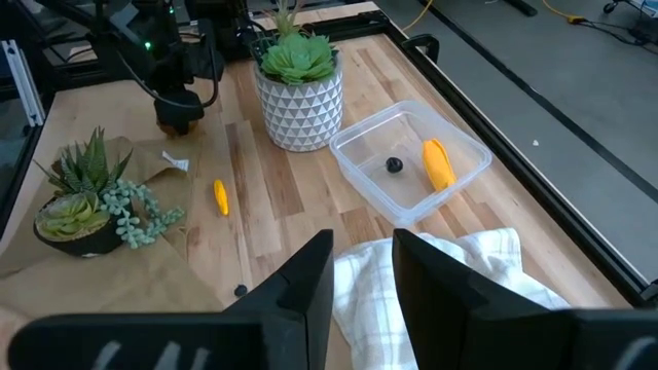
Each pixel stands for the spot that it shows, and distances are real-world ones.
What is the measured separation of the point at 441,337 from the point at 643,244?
6.157ft

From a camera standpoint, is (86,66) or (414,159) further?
(86,66)

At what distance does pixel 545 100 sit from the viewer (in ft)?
6.73

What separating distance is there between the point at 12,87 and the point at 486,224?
2.855ft

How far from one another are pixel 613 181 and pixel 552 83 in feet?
2.75

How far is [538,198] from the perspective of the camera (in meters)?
0.47

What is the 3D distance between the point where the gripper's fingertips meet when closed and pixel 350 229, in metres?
0.34

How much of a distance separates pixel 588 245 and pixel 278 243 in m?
0.40

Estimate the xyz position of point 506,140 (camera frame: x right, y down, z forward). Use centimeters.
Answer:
(27.5, -7.3, 53.5)

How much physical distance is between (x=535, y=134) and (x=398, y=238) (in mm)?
2095

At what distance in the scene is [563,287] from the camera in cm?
39.4

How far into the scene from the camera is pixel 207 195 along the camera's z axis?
0.49 metres

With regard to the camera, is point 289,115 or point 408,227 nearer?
point 408,227

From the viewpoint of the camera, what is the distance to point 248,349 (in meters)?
0.04

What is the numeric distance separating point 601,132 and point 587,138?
0.399 ft

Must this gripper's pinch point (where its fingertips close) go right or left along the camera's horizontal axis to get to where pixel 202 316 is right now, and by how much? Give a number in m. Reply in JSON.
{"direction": "left", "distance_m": 0.025}

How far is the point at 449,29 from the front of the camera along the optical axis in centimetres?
263.6

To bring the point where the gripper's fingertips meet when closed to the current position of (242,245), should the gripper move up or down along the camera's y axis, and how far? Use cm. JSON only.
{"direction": "down", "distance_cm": 5.9}

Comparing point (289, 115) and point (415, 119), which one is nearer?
point (289, 115)

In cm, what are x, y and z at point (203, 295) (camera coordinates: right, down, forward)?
(-15.5, 12.9, 38.7)

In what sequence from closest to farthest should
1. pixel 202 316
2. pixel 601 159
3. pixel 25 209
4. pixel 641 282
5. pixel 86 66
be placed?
pixel 202 316 → pixel 641 282 → pixel 25 209 → pixel 86 66 → pixel 601 159

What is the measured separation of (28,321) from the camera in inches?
14.68

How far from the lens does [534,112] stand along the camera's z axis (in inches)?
77.69

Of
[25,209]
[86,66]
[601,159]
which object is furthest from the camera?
[601,159]

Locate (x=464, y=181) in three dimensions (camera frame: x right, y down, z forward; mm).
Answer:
(159, -5, 411)

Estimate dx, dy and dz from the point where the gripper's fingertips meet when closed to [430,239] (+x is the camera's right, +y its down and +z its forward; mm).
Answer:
(107, 49, 305)

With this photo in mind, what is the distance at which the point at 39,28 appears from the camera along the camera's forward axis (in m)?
0.60
